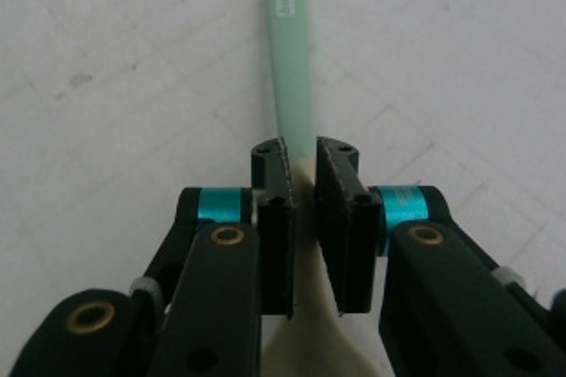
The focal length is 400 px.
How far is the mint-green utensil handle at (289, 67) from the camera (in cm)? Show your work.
Real size ~ 1.3 cm
Edge pixels: (271, 69), (307, 67)
Apparent size = sqrt((307 - 271)**2 + (69 - 67)**2) = 36 px
Distance from the camera = focal length * real size / apparent size = 400 * 1.3 / 36 = 14.4 cm
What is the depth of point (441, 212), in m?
0.079
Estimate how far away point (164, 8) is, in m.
0.167
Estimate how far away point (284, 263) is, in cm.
7.6
